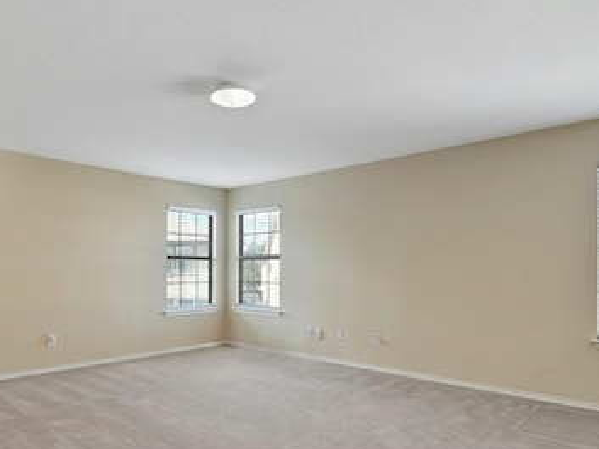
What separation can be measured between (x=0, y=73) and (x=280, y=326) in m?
4.54

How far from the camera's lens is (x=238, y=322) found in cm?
693

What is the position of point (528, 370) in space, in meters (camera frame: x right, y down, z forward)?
(2.09, 1.37, 4.48)

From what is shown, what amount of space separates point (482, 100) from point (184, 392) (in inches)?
140

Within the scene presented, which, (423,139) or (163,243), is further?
(163,243)

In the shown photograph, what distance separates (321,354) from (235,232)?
92.1 inches

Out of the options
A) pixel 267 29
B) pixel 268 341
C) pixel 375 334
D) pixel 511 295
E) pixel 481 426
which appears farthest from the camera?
pixel 268 341

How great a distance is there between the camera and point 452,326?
4.97m

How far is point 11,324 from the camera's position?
4.59 meters

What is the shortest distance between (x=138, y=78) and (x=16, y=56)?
0.74 meters

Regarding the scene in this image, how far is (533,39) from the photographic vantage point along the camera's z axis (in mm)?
2878

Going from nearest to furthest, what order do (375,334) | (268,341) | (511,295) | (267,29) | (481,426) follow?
(267,29) → (481,426) → (511,295) → (375,334) → (268,341)

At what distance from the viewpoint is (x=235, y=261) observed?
709 cm

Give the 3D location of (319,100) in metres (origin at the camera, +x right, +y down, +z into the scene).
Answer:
(0.13, -0.92, 3.68)

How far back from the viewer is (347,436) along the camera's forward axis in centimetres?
327

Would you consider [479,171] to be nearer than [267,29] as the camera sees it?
No

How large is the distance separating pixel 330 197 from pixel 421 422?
3160 mm

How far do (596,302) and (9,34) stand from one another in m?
4.75

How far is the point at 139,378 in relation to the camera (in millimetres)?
4688

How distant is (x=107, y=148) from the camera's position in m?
4.79

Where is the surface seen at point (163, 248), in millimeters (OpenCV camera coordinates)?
(-1908, 343, 6284)

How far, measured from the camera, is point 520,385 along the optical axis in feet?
14.8
